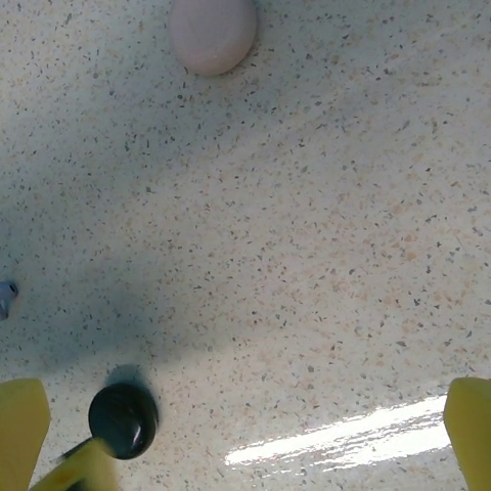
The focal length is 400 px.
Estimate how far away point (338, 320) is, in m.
0.213
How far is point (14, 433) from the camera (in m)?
0.082
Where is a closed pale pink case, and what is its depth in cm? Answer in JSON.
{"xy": [212, 31], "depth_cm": 20.4}
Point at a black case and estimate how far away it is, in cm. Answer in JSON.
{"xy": [123, 419], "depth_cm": 25.3}
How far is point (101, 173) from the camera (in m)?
0.264
